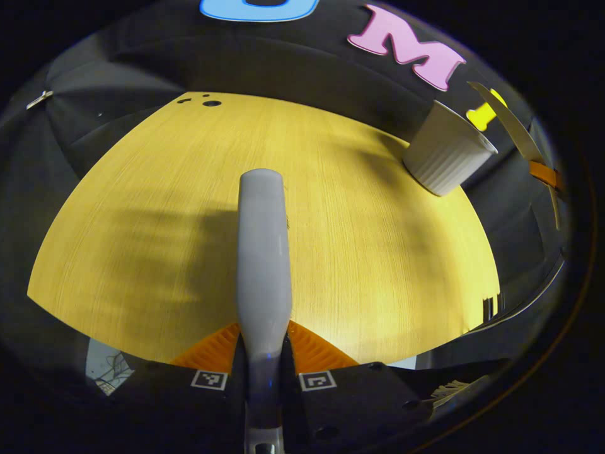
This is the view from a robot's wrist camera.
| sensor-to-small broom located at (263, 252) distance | 0.119 m |
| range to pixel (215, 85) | 0.459 m |
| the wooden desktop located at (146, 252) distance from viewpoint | 0.178 m |
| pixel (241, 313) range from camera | 0.102 m |
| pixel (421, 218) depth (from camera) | 0.377 m |
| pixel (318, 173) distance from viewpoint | 0.351 m |
